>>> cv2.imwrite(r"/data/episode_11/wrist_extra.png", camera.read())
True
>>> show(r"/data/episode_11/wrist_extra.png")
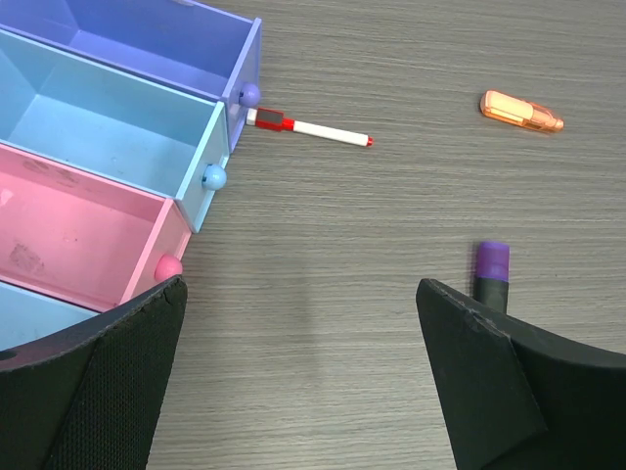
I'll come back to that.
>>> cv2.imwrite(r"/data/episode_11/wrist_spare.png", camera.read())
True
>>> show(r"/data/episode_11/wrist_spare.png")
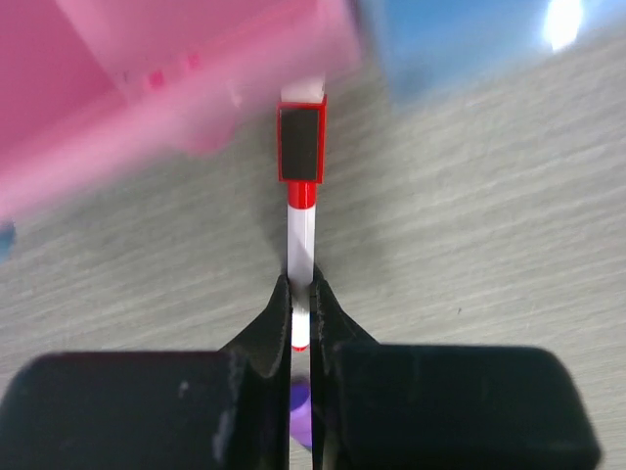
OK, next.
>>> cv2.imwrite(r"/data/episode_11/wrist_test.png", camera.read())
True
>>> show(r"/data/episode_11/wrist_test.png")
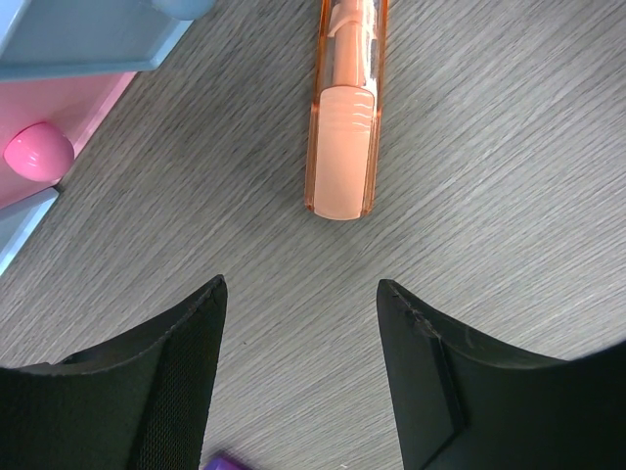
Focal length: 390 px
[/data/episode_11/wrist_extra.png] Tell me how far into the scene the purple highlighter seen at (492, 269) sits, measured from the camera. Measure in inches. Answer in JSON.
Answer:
{"estimate_in": 12}
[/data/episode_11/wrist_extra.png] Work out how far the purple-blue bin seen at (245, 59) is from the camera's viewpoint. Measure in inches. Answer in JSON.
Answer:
{"estimate_in": 10}
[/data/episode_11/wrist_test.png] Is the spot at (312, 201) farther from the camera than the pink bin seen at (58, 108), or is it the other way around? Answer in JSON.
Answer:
{"estimate": "spot at (312, 201)"}
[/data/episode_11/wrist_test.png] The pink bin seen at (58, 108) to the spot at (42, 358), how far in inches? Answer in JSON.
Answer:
{"estimate_in": 7}
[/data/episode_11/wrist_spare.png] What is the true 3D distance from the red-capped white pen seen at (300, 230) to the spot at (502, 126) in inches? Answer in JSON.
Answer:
{"estimate_in": 3}
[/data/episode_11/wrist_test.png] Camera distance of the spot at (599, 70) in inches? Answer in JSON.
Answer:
{"estimate_in": 5}
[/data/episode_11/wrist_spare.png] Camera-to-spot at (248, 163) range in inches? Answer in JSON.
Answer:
{"estimate_in": 5}
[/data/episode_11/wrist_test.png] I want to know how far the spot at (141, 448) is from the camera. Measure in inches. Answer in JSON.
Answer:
{"estimate_in": 3}
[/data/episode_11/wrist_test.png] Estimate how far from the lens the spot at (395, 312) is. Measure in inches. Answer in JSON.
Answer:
{"estimate_in": 5}
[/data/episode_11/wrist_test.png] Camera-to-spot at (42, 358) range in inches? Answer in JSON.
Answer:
{"estimate_in": 9}
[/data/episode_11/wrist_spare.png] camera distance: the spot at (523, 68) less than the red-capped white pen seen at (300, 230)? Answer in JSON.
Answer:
{"estimate": true}
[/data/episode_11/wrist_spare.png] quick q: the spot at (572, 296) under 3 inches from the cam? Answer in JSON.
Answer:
{"estimate": false}
